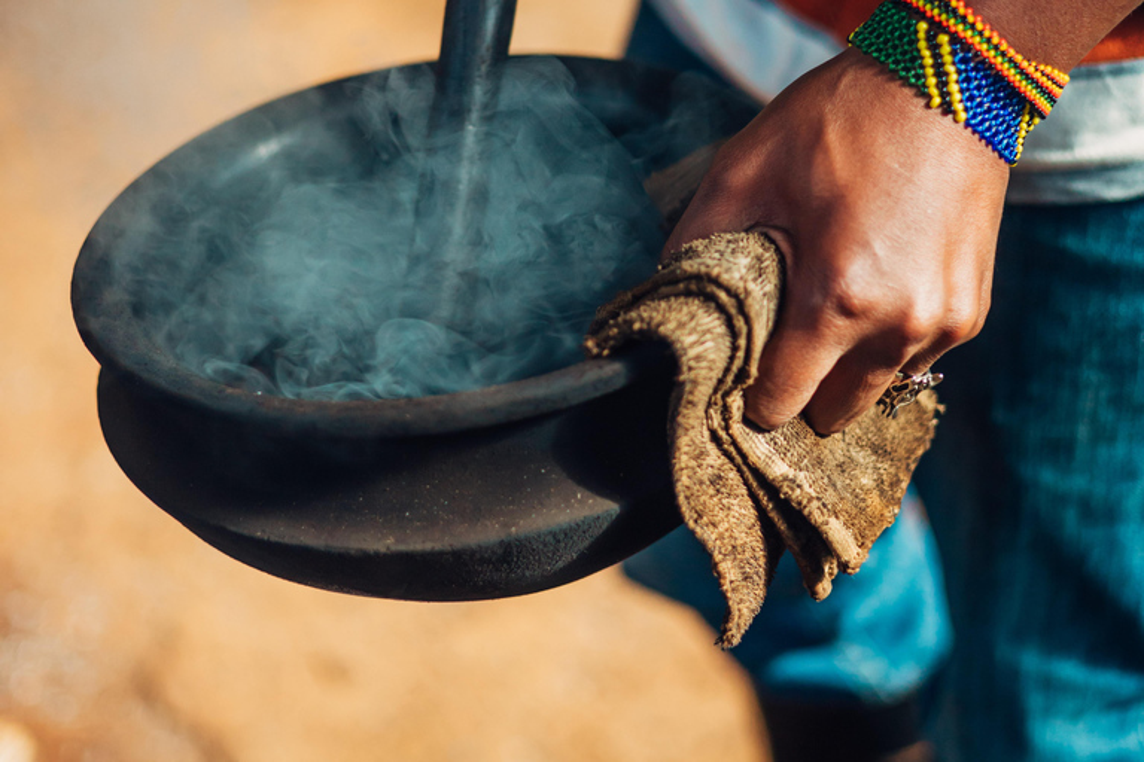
teleop here, will the black clay pot near [405, 451] fit between the pads at 30cm open?
Answer:
Yes.
Depth to the burlap cloth near [752, 460], please. In cm, please.
Answer:
It's roughly 37.5cm from the lens.
So how far away from us is the black clay pot near [405, 451] in this picture? In cm, please.
Answer:
Its depth is about 36.2cm.
How wide must the gripper open to fit around the burlap cloth near [752, 460]? In cm, please.
Answer:
Roughly 10.6cm.
